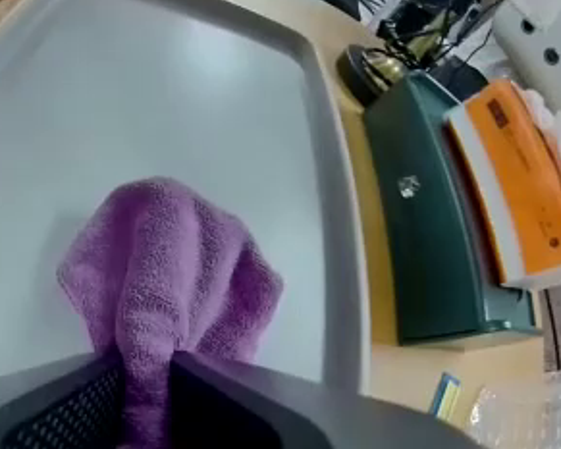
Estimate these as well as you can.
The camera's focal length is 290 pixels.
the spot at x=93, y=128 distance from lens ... 13.8 cm.
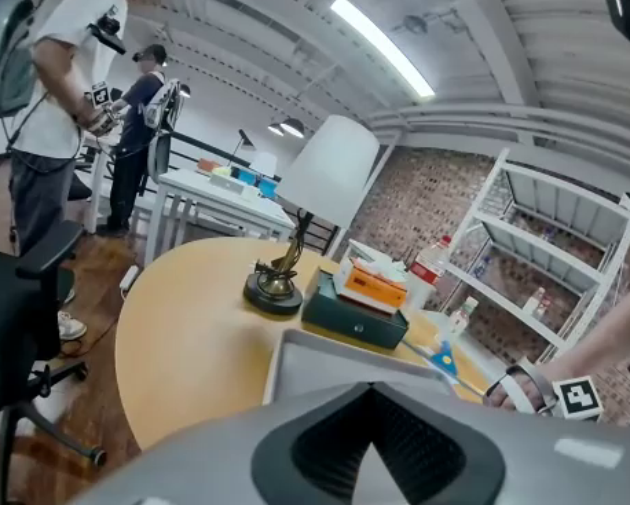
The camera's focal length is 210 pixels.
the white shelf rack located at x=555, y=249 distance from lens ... 64.5 cm.
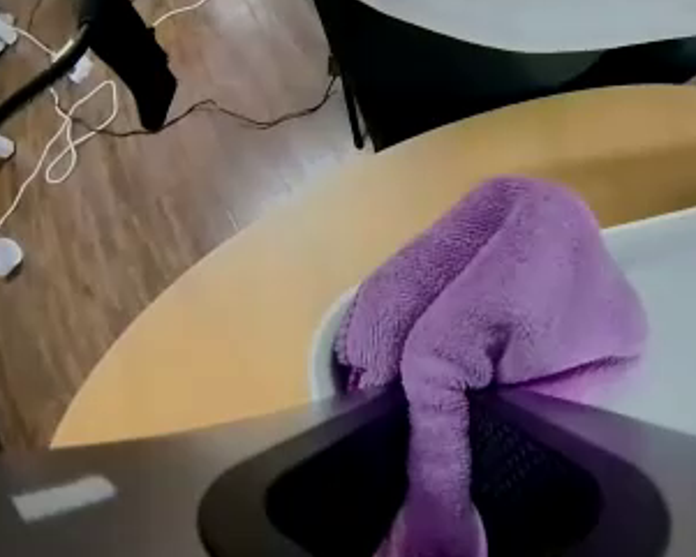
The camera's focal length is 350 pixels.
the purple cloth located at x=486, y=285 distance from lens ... 9.7 cm.
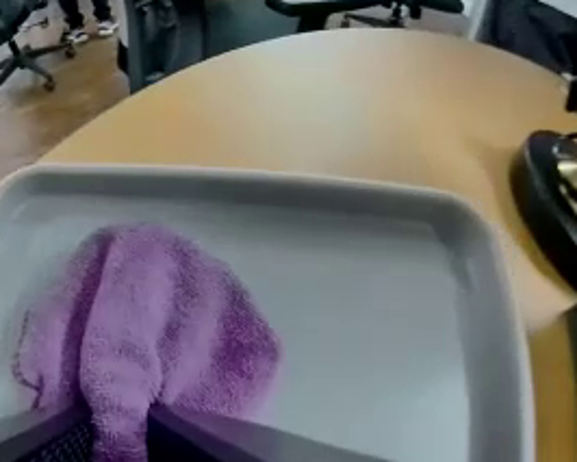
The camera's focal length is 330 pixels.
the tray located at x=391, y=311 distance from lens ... 15.5 cm.
